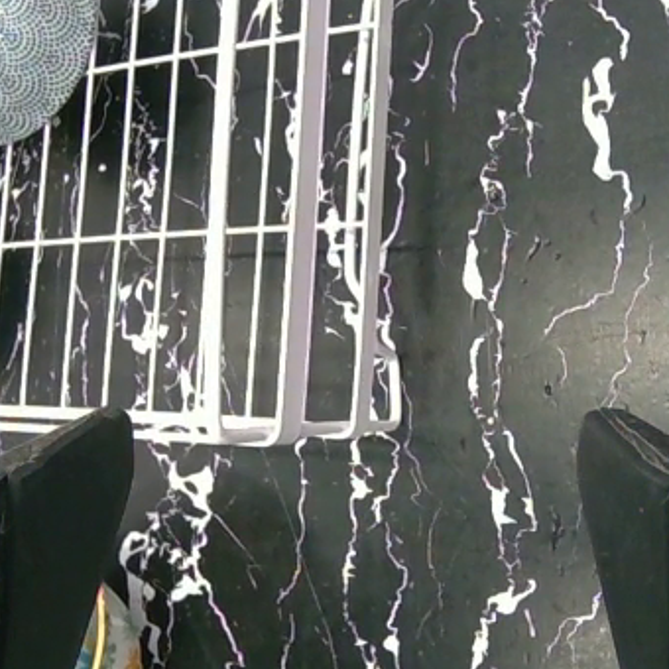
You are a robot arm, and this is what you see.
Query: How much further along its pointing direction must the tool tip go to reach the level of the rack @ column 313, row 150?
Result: ~13.1 cm
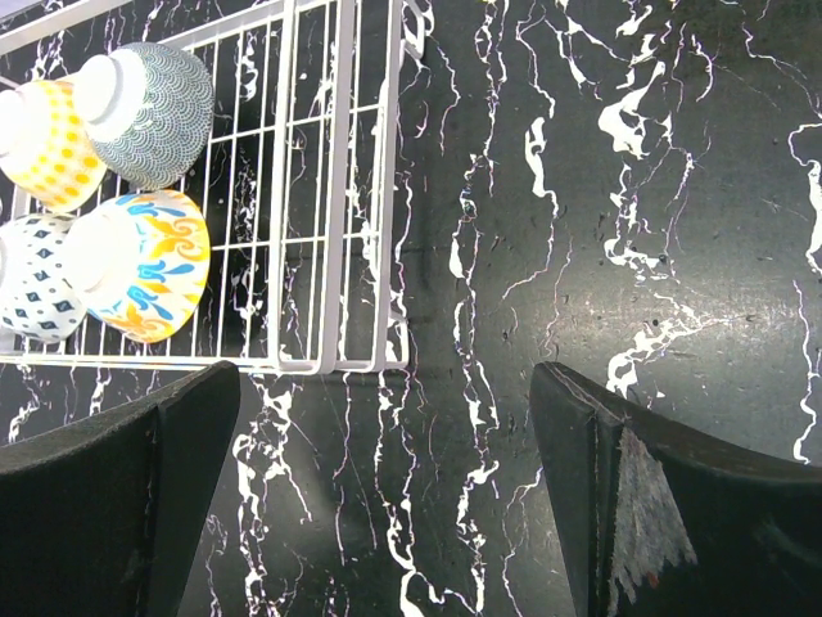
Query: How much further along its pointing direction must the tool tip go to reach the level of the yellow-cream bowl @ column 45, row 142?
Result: ~28.7 cm
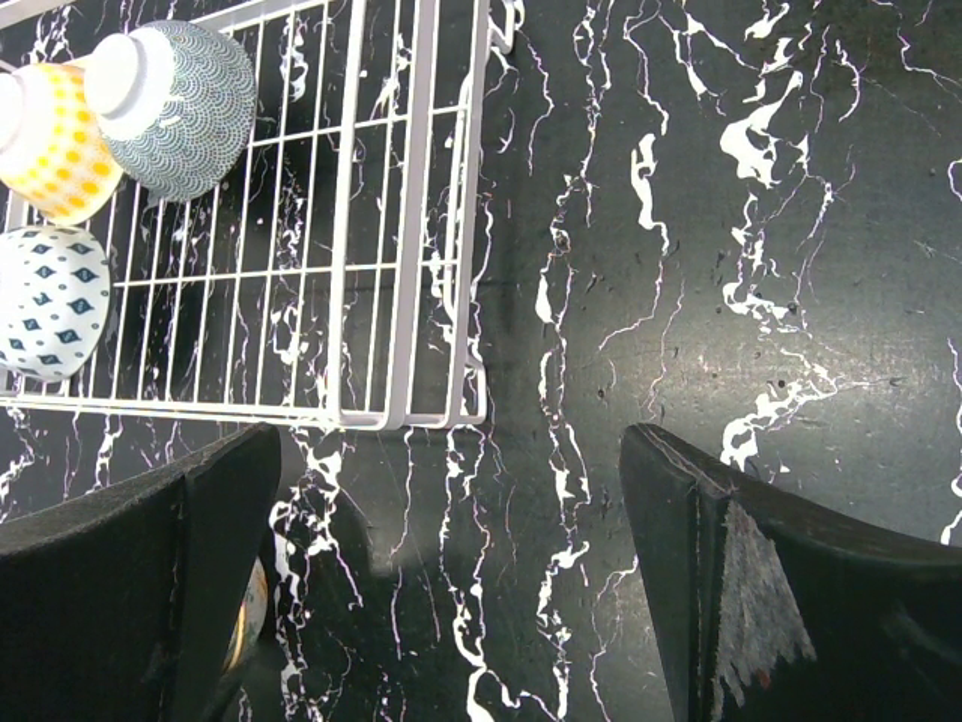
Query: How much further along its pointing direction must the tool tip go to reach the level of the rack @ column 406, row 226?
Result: ~12.2 cm
